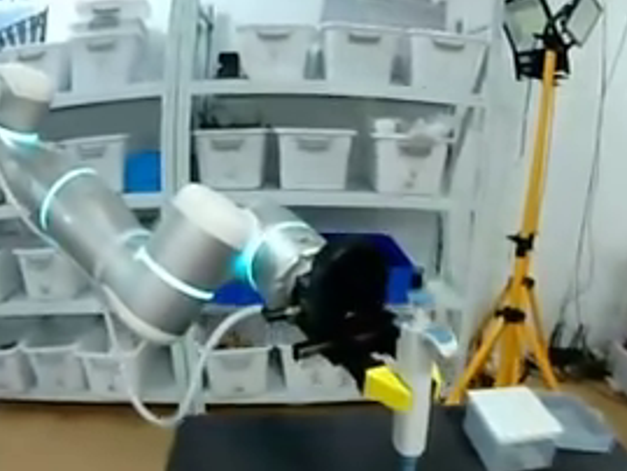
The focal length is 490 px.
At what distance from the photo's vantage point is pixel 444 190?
2.23 m

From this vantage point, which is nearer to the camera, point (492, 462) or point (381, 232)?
point (492, 462)

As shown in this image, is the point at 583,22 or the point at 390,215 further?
the point at 390,215

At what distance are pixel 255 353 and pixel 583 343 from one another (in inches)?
75.63

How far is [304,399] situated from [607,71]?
231.5cm

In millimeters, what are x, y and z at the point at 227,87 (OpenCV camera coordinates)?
(-323, -544, 1730)

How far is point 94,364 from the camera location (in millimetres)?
1877

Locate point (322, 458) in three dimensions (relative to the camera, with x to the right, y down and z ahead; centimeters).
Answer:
(0.7, 30.4, 63.0)

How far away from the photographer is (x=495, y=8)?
1.73 m

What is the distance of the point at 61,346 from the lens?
1910 millimetres

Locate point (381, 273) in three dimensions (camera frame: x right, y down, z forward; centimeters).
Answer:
(6.1, 3.5, 44.5)

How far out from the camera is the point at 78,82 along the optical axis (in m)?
1.77

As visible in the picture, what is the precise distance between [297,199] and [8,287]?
137.0cm

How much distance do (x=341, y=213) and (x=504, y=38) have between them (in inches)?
46.93

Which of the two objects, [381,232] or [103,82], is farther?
[381,232]

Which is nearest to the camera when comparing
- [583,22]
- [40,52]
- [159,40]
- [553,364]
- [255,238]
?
[255,238]

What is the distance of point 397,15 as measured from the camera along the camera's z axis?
2.19 m

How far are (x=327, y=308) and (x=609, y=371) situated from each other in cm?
250.5

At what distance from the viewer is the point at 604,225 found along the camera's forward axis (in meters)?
2.43

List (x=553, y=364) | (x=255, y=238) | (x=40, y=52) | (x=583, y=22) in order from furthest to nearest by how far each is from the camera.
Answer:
(x=553, y=364) → (x=40, y=52) → (x=583, y=22) → (x=255, y=238)

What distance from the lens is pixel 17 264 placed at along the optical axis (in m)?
1.98

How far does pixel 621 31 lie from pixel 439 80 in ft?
4.59

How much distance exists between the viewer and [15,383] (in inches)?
74.35
